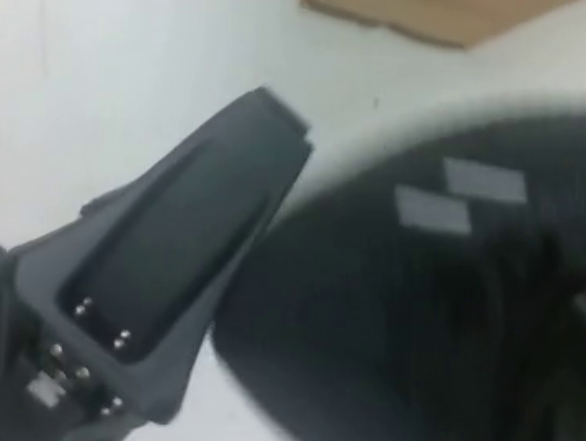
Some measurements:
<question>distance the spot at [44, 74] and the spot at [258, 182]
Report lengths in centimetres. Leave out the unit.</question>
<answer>55.0</answer>
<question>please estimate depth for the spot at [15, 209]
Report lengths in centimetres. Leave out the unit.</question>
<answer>77.2</answer>
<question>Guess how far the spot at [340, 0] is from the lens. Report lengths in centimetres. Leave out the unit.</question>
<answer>39.5</answer>
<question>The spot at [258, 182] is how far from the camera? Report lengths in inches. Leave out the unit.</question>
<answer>9.5</answer>
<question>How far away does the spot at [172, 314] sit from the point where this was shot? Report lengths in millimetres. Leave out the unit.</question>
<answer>234</answer>
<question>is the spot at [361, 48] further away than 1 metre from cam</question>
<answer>No</answer>
